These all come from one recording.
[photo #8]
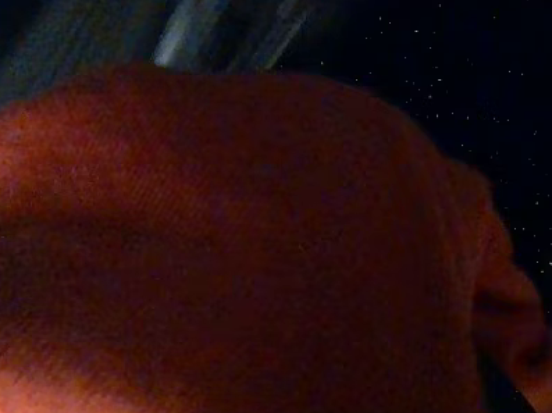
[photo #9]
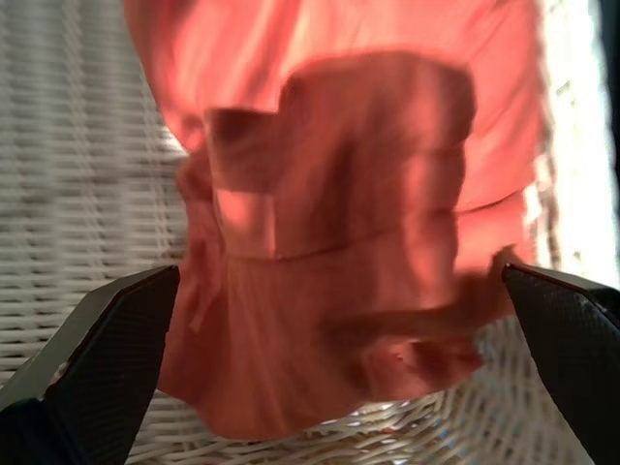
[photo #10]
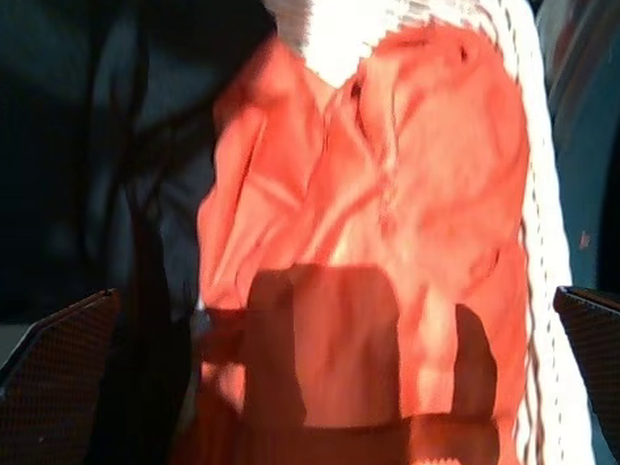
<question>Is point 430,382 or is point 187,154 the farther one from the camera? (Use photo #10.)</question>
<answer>Point 187,154</answer>
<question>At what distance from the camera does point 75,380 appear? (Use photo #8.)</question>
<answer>6.9 centimetres</answer>
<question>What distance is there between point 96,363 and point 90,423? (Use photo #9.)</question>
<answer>1.0 centimetres</answer>
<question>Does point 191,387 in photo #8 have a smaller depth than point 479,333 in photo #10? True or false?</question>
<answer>True</answer>
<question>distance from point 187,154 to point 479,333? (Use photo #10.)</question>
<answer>11.8 centimetres</answer>
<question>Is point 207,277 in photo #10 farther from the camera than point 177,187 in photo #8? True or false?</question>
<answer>True</answer>
